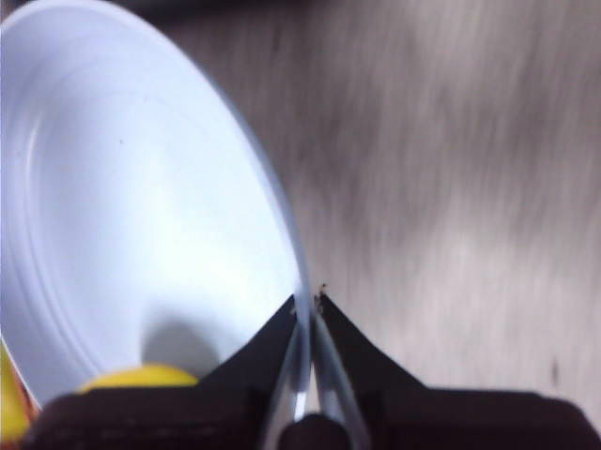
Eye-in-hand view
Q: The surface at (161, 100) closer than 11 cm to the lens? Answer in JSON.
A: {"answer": false}
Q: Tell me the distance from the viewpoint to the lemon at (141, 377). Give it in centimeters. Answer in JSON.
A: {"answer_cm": 17.7}
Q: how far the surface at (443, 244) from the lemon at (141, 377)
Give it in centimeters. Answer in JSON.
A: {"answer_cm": 13.6}
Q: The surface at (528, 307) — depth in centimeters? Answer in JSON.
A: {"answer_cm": 15.8}
